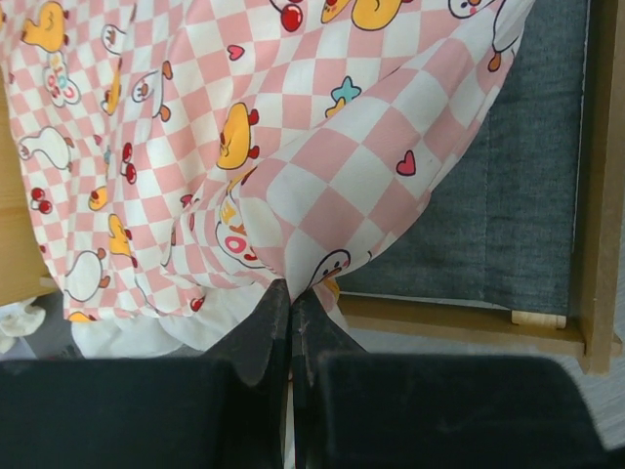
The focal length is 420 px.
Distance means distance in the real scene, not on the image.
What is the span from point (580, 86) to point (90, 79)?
33.6cm

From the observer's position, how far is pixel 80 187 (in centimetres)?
36.2

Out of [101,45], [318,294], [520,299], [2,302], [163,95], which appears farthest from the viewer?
[2,302]

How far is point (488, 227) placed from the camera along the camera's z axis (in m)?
0.28

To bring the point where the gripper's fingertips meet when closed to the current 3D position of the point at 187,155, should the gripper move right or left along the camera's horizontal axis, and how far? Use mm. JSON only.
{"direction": "left", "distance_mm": 69}

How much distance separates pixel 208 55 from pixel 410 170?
0.15m

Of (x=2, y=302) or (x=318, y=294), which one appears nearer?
(x=318, y=294)

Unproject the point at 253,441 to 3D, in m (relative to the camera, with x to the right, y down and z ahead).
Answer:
(-0.008, 0.027, 0.054)

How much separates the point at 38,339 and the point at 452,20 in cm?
66.1

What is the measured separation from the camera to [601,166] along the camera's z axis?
0.737 ft

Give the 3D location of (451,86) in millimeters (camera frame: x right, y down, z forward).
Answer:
(49, -53, 152)

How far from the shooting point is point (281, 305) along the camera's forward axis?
0.11m

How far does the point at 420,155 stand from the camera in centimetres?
14.8

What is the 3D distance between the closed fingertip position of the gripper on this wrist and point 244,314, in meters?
0.15

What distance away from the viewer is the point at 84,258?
0.35 m

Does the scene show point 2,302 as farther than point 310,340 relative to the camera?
Yes

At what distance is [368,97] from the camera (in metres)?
0.15

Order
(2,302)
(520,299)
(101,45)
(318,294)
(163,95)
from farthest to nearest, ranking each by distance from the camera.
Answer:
(2,302) > (101,45) > (520,299) > (163,95) > (318,294)

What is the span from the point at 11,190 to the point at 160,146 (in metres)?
0.24

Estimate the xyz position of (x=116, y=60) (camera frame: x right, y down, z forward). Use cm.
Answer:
(-14.5, -12.9, 30.5)

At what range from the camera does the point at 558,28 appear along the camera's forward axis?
0.24 meters

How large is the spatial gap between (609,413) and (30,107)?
0.54 metres

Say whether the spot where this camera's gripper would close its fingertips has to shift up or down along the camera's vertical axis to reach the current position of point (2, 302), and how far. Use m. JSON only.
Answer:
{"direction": "down", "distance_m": 0.045}

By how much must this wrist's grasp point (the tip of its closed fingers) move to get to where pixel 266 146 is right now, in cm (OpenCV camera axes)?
(-1.5, -6.3, 6.3)

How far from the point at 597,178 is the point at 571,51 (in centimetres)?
7.4

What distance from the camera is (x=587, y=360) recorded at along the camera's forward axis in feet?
0.79

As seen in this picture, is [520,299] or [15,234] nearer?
[520,299]
